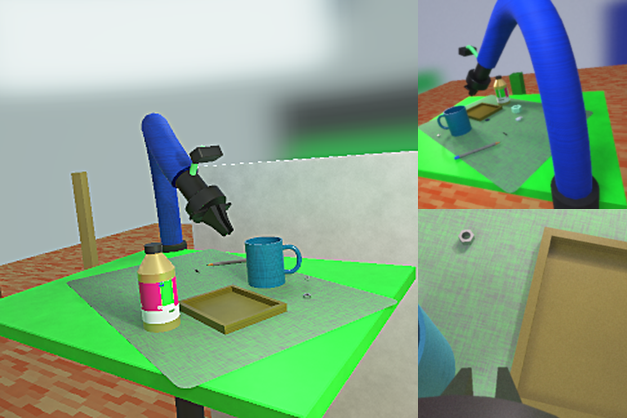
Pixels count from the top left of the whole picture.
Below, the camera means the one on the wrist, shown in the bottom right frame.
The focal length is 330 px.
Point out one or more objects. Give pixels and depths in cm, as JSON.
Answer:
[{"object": "nut", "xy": [466, 233], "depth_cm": 30.7}, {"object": "tray", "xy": [610, 336], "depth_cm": 27.4}]

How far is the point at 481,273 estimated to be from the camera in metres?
0.296

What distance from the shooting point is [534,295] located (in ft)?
0.898

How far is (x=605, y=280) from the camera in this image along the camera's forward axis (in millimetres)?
291

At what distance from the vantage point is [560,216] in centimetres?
31.8

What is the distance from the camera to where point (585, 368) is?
265 mm

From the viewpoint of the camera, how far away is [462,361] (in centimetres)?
26.9

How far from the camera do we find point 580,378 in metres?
0.262

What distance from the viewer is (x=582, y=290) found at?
0.288 metres
